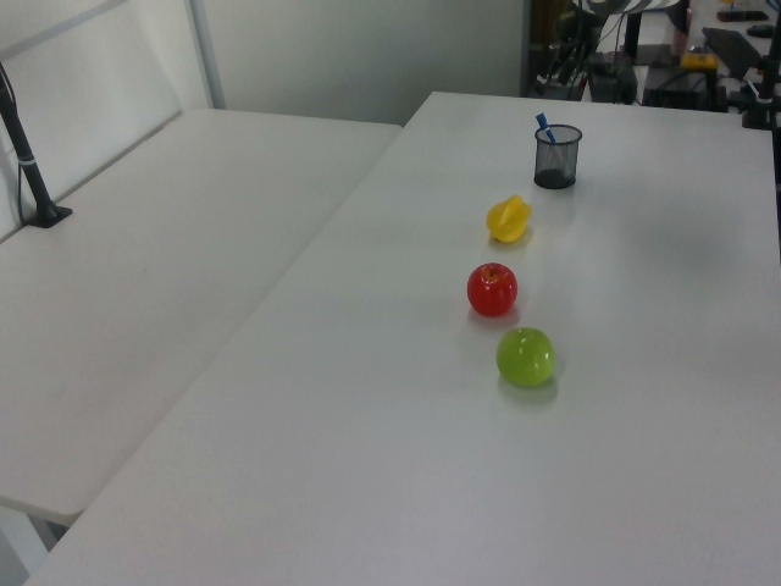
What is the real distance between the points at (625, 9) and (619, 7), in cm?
1.7
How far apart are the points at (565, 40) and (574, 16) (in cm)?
4.3
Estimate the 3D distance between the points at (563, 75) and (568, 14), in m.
0.155
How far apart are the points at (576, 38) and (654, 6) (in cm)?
16.6
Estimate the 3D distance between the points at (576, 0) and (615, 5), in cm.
16.4
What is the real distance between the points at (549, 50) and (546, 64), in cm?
2.5
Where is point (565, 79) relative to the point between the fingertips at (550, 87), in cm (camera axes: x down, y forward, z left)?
-1.6, 1.0, -3.0
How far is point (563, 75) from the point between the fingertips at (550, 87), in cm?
3.7
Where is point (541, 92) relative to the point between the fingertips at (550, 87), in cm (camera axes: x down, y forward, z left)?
1.7, -2.9, 2.4
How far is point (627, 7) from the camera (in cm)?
110.0
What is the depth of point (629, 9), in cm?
110.7
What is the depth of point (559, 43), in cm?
129.6
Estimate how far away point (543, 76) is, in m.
1.317
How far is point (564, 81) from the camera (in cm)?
140.8
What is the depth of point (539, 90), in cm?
136.1
